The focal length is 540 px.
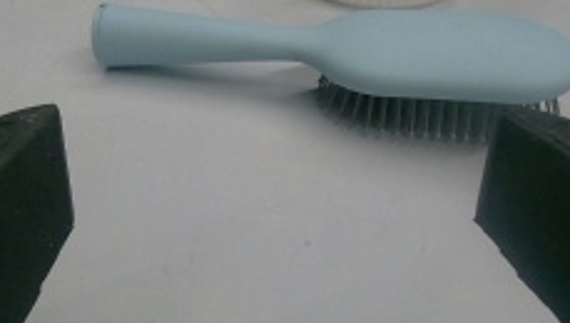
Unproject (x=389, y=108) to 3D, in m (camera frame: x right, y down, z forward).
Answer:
(0.051, -0.026, 0.272)

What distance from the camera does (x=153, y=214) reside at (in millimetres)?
197

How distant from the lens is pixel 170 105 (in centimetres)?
25.4

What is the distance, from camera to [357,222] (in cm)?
20.9

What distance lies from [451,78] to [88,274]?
0.164 metres

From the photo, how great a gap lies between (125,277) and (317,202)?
8.0 centimetres

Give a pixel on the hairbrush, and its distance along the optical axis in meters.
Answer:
(369,55), 0.240 meters

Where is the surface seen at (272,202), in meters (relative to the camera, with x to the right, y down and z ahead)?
(-0.005, 0.016, 0.211)

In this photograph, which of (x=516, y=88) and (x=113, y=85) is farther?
(x=113, y=85)

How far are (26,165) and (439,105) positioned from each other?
0.731 feet

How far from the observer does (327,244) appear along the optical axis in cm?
19.8

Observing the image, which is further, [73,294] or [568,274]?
[73,294]

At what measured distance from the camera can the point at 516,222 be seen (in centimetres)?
9.9

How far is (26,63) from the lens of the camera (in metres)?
0.266

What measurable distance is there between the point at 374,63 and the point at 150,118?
0.102 meters

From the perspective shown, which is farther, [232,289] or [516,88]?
[516,88]

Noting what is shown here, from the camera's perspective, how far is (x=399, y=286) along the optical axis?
18.7 centimetres

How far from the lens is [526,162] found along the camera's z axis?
0.096 m
